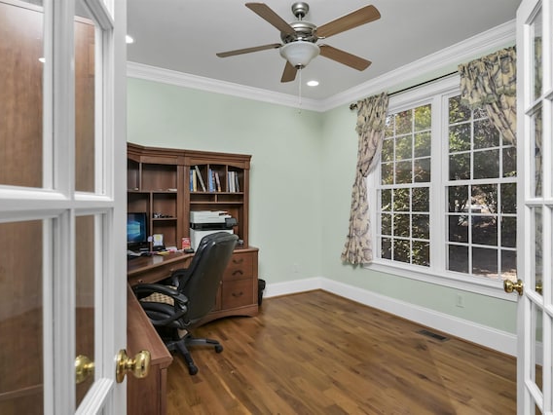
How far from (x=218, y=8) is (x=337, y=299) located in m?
3.45

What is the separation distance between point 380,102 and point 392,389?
2.89 meters

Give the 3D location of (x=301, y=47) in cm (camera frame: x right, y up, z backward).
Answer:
(16, 103, -205)

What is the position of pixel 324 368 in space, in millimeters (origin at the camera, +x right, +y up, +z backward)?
(370, -1228, -2423)

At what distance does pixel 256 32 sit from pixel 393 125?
190cm

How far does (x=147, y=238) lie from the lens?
3326mm

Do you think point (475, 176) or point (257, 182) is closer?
point (475, 176)

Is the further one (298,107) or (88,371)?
(298,107)

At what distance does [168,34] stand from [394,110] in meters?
2.48

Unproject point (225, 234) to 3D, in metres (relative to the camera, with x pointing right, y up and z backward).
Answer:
(-0.39, -0.20, -2.45)

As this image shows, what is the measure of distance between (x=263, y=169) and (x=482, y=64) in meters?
2.57

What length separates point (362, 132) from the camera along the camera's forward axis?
3881 millimetres

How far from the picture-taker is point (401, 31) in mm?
2687

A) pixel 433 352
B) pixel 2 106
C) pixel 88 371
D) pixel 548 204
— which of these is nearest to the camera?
pixel 2 106

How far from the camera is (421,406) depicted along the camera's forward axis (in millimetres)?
1967

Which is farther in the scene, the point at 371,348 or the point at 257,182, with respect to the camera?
the point at 257,182

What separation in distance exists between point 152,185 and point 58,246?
3.28 meters

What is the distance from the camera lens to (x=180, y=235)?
11.5 ft

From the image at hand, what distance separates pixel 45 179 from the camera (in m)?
0.46

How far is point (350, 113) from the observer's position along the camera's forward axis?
4.14 m

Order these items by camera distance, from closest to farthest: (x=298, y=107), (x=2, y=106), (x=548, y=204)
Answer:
(x=2, y=106) → (x=548, y=204) → (x=298, y=107)

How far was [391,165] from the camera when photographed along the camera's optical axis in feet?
12.2

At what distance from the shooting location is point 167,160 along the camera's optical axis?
3391 millimetres
